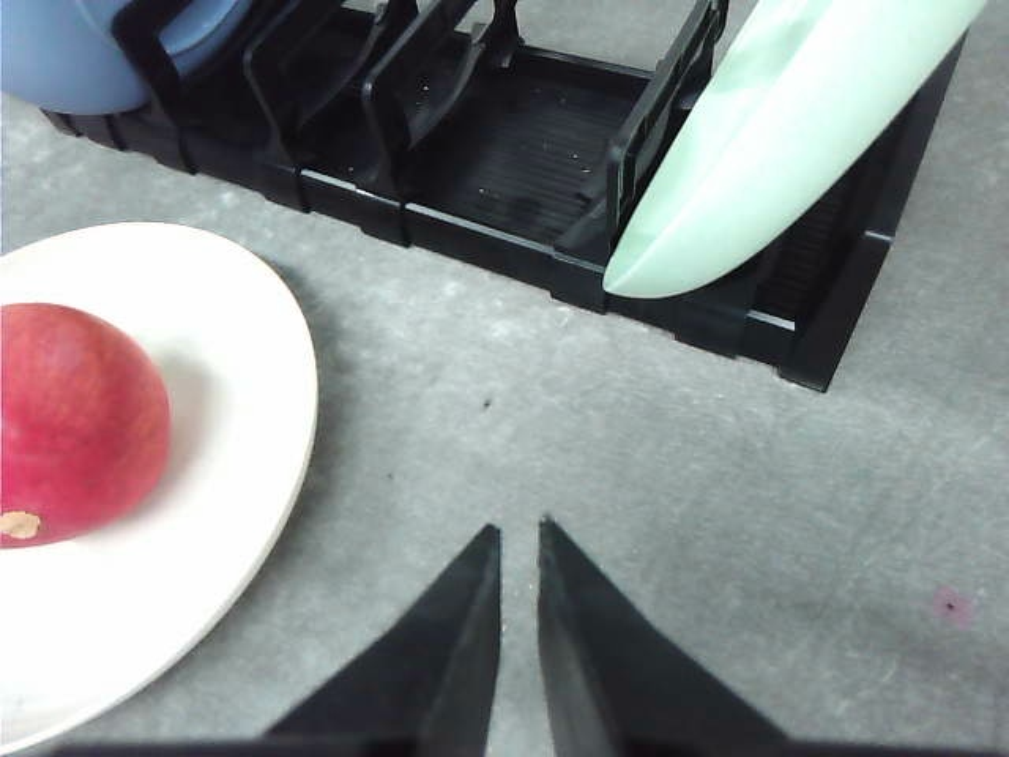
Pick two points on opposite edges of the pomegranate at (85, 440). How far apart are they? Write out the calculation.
Physical size: about 7.1 cm
Edge pixels: (85, 313), (85, 532)
Size in pixels = 532 - 313 = 219 px
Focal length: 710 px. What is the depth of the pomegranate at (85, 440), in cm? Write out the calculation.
Depth = focal length * physical size / size in pixels = 710 * 7.1 / 219 = 23.0 cm
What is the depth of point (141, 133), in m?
0.344
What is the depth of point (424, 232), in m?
0.295
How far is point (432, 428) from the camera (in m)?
0.262
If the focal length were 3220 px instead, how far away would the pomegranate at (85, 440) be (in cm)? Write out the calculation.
Depth = focal length * physical size / size in pixels = 3220 * 7.1 / 219 = 104.4 cm
